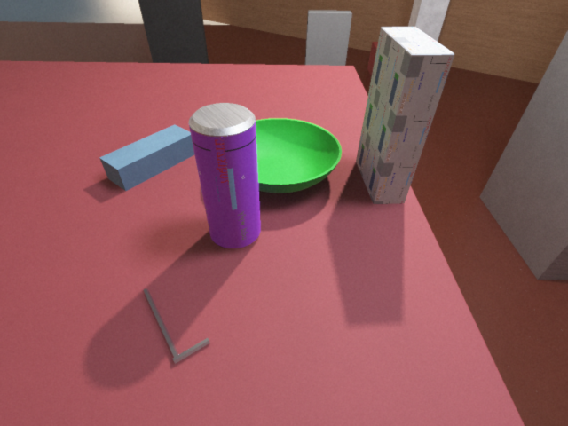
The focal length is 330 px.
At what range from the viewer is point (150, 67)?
0.731 meters

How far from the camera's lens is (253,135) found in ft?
0.871

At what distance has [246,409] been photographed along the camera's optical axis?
0.743ft

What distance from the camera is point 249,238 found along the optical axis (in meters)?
0.329

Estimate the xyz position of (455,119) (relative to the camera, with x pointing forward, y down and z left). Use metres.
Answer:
(2.317, -0.657, -1.206)

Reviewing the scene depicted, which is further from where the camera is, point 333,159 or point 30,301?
point 333,159

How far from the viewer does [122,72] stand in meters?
0.704

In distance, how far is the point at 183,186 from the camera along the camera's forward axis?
0.411 metres

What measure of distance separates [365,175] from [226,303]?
237 mm

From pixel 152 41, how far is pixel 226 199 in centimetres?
194.9

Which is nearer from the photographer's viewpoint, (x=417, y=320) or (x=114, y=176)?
(x=417, y=320)

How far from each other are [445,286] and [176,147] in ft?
1.162

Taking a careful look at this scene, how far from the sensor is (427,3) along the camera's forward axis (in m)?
2.373

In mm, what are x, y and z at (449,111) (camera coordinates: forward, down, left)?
(2412, -743, -1210)

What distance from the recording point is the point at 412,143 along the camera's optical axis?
337mm

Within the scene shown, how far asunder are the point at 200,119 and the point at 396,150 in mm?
201

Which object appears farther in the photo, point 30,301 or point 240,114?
point 30,301

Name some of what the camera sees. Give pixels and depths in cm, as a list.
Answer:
- bowl (294,154): 46.1 cm
- can (228,172): 26.8 cm
- box (399,110): 31.2 cm
- block (147,157): 40.7 cm
